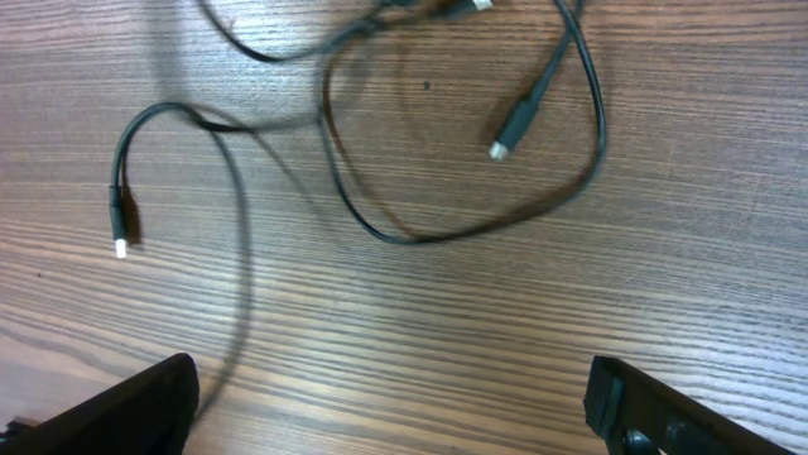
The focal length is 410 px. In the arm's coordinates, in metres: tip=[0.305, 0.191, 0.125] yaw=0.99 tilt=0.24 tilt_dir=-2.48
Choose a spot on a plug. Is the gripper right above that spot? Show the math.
Plug: at (116, 195)
Going straight down, the gripper lands at: (458, 206)
Gap right in the picture ≈ -0.226 m
Gap up in the picture ≈ -0.009 m (as if seen from straight overhead; perspective puts the point's pixel above the landing spot)
Picture right, in the arm's axes = (cos(yaw), sin(yaw)) = (cos(0.99), sin(0.99)) = (0.549, 0.836)
Picture up, in the arm's axes = (-sin(yaw), cos(yaw)) = (-0.836, 0.549)
Move = gap right · picture right + gap up · picture up = -0.226 · (0.549, 0.836) + (-0.009) · (-0.836, 0.549) = (-0.117, -0.194) m
New position = tip + move = (0.305, 0.191) + (-0.117, -0.194) = (0.188, -0.003) m
Length of the move = √((-0.117)² + (-0.194)²) = 0.227 m
Lined up (within 0.02 m)? 0.227 ≥ 0.02, so no
